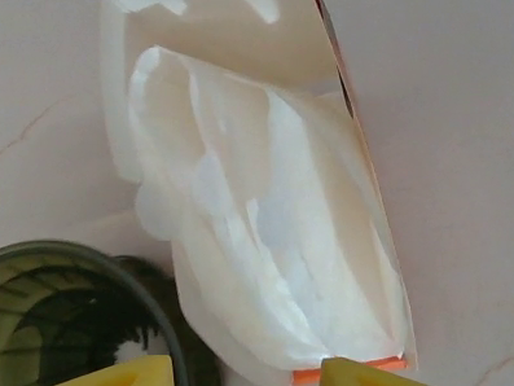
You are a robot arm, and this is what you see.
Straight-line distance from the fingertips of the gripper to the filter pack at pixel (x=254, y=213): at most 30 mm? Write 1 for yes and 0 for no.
0

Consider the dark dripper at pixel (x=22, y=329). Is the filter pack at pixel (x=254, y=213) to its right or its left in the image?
right

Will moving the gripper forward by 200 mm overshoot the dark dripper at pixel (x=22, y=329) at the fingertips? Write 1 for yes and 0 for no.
1

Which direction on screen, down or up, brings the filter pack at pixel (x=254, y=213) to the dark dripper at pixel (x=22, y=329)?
down

